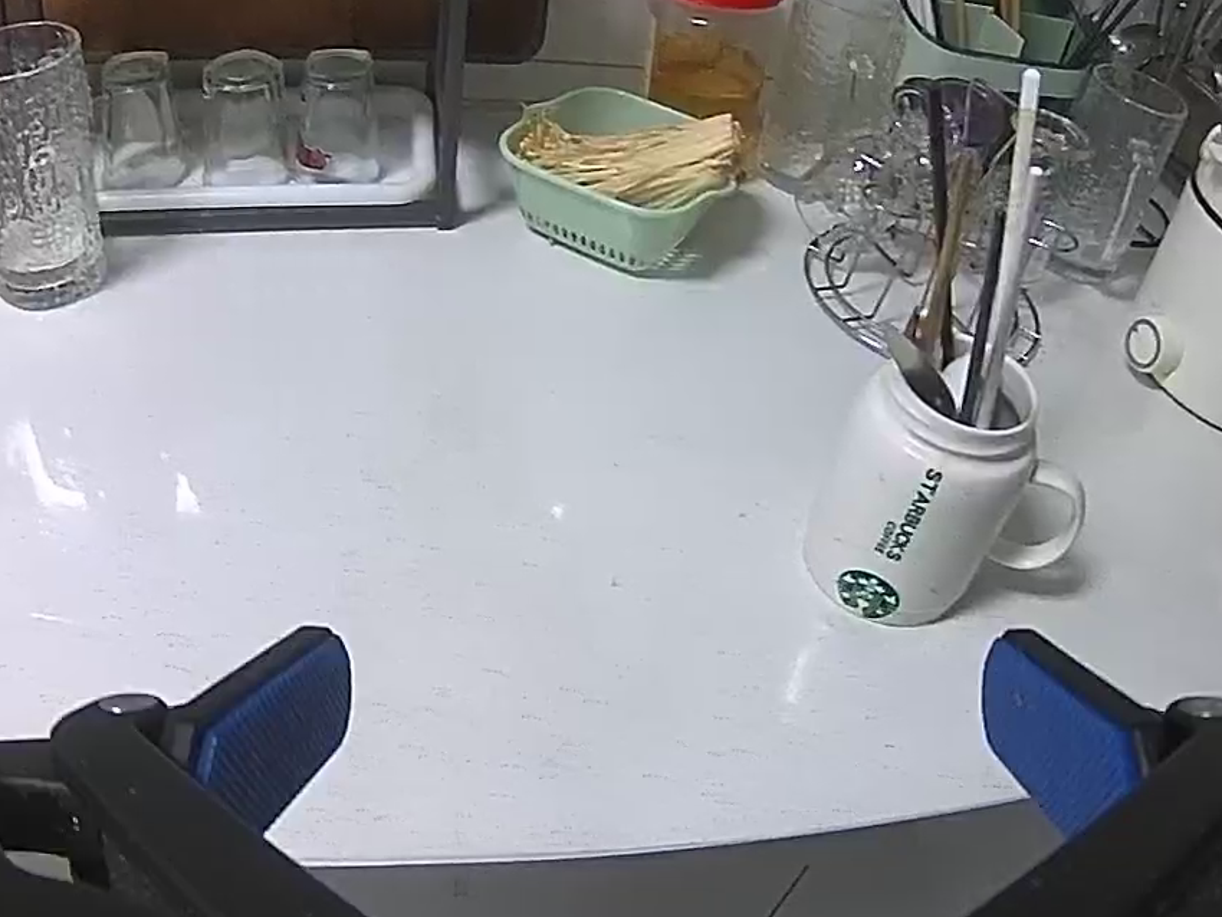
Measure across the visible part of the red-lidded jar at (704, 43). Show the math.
Actual size: about 8.5 cm
Endpoints: (651, 34), (768, 55)
Size in pixels = sqrt((768 - 651)^2 + (55 - 34)^2) = 119 px
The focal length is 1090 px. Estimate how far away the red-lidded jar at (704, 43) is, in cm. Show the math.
Distance = focal length * actual size / size in pixels = 1090 * 8.5 / 119 = 77.9 cm
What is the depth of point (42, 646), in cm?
41.7
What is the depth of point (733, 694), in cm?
47.5
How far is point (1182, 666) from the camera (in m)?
0.529
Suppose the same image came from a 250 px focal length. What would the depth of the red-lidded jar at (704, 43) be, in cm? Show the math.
Distance = focal length * actual size / size in pixels = 250 * 8.5 / 119 = 17.9 cm
